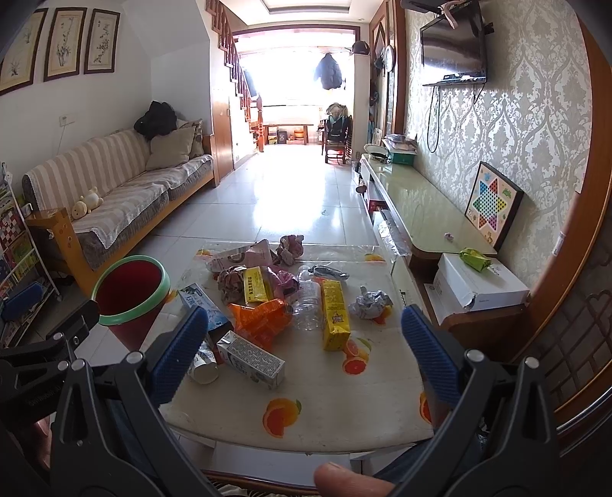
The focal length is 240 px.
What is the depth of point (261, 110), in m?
3.64
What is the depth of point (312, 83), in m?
3.66
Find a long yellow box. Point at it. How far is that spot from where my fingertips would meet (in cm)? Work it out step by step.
Where the fingertips would meet: at (306, 304), depth ≈ 12.9 cm
Long yellow box: at (335, 314), depth ≈ 39.1 cm
Ahead = object depth − fingertip depth = 39.1 − 12.9 = 26.2 cm
Right of the fingertips ≈ 5.2 cm
Down from the fingertips ≈ 9.2 cm
Total distance = √(ahead² + right² + down²) = √(26.2² + 5.2² + 9.2²) = 28.3 cm
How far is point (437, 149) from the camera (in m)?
1.27
